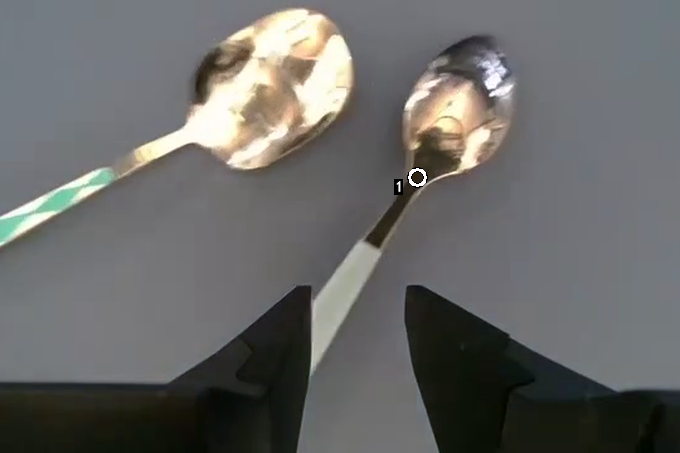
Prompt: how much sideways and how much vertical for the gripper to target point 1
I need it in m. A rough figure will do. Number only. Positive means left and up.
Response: [-0.02, 0.03]

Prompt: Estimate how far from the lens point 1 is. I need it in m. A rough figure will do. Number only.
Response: 0.12

